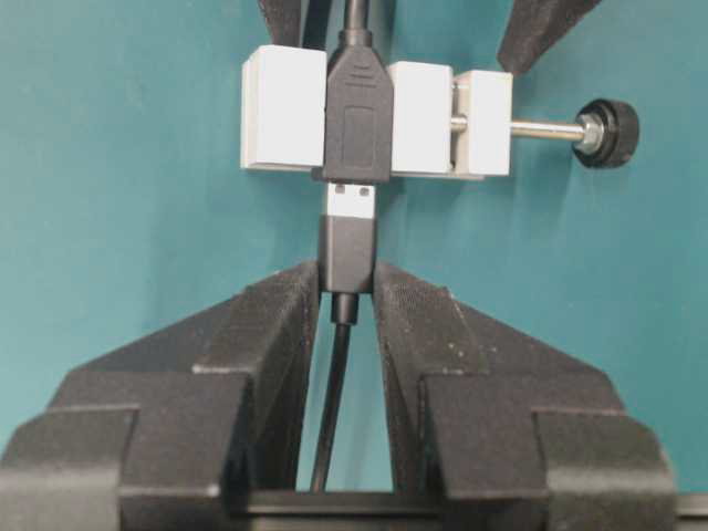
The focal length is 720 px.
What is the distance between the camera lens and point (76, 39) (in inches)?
4.80

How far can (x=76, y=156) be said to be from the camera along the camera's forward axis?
12.5cm

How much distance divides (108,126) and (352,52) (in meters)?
0.04

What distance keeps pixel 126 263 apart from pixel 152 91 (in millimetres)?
31

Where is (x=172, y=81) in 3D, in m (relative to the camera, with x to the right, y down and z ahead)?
(-0.032, -0.035, 0.129)

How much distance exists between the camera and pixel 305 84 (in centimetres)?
11.5

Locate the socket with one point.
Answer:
(356, 105)

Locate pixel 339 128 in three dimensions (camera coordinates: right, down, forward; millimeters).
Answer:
(-2, -26, 128)

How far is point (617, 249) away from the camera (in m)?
0.17

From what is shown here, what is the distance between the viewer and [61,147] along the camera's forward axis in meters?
0.12

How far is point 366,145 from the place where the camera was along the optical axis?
0.13m

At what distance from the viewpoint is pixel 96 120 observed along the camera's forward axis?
0.12 m

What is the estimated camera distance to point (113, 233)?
0.13m

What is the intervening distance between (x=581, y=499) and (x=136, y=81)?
0.335 feet
